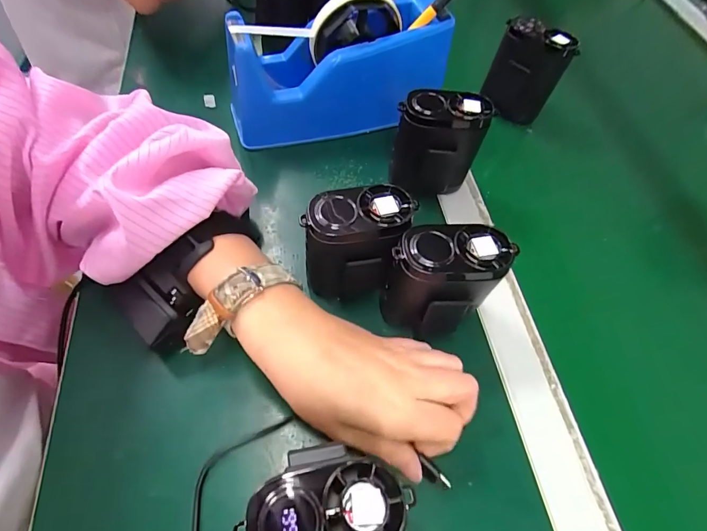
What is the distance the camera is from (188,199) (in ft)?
0.763

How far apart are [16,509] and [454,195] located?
387mm

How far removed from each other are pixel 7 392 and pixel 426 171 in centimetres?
33.8

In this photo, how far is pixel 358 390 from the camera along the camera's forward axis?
0.212 m

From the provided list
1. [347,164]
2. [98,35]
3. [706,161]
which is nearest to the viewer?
[347,164]

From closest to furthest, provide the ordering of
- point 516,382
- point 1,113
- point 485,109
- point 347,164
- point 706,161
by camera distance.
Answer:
point 1,113 → point 516,382 → point 485,109 → point 347,164 → point 706,161

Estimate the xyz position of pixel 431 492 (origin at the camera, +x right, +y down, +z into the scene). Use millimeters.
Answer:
(47, 137, 242)

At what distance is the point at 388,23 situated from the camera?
36.3cm

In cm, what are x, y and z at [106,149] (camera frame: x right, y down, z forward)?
(-15.4, -7.2, 23.9)

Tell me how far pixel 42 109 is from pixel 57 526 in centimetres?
24.8

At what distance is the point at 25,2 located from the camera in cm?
50.2

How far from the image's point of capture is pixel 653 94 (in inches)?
30.67

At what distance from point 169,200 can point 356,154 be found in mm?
209

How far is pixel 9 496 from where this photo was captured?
21.6cm

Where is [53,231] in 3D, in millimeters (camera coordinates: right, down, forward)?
(-199, -22, 251)

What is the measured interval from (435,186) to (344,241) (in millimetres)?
147

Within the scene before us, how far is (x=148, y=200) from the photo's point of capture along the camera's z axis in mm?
214

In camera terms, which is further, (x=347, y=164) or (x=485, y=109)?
(x=347, y=164)

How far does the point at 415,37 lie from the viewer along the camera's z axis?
0.351m

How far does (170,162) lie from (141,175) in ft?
0.065

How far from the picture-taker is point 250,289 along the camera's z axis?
0.730 ft

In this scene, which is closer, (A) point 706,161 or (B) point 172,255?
(B) point 172,255

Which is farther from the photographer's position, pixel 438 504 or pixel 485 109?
pixel 485 109
